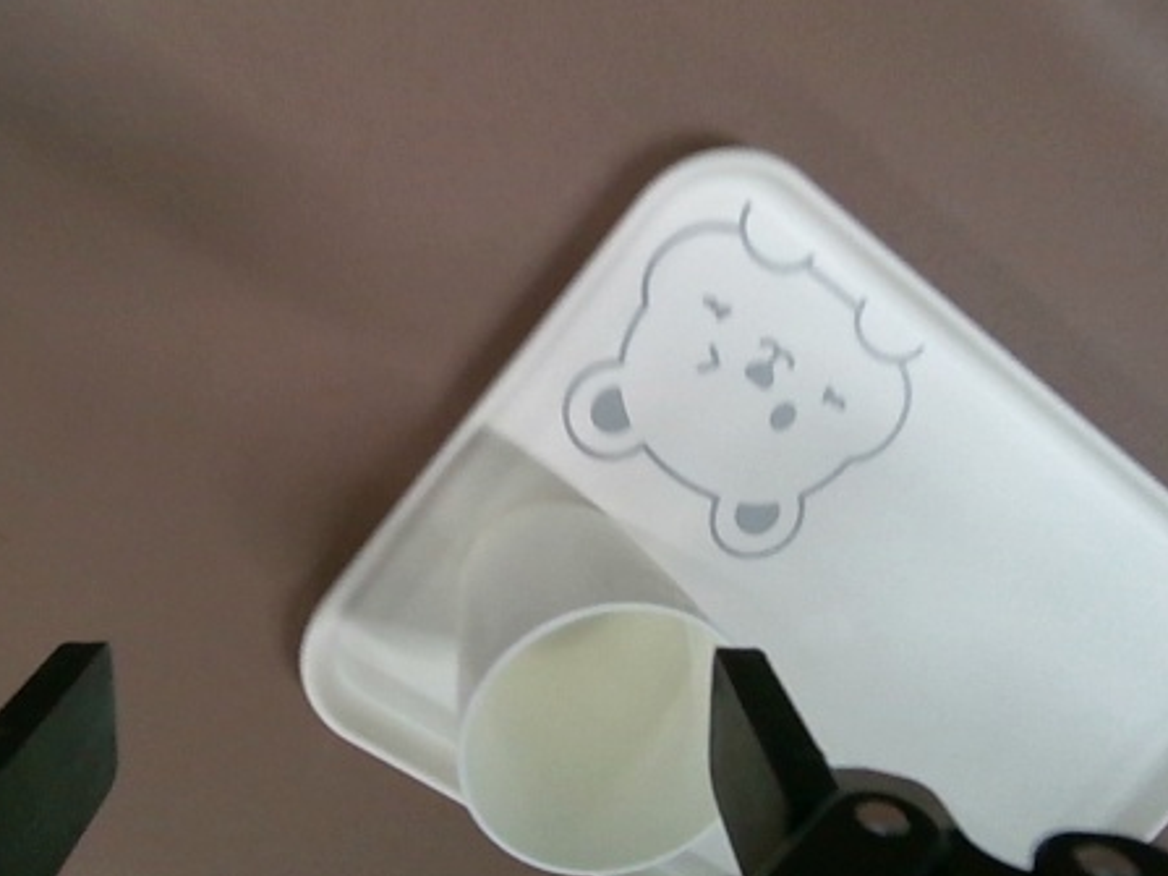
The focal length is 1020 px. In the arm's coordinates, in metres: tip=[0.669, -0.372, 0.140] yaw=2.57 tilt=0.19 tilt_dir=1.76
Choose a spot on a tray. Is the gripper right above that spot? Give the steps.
Tray: at (1043, 571)
Where the gripper would land: (376, 419)
Gap right in the image ≈ 0.225 m
Gap up in the image ≈ -0.068 m
Image right, in the arm's axes = (cos(yaw), sin(yaw)) = (cos(2.57), sin(2.57)) = (-0.841, 0.541)
Image up, in the arm's axes = (-sin(yaw), cos(yaw)) = (-0.541, -0.841)
Move = gap right × image right + gap up × image up = 0.225 × (-0.841, 0.541) + (-0.068) × (-0.541, -0.841) = (-0.152, 0.179) m
New position = tip + move = (0.669, -0.372) + (-0.152, 0.179) = (0.517, -0.193) m
Length of the move = √((-0.152)² + 0.179²) = 0.235 m
Lined up (within 0.02 m)? 0.235 ≥ 0.02, so no
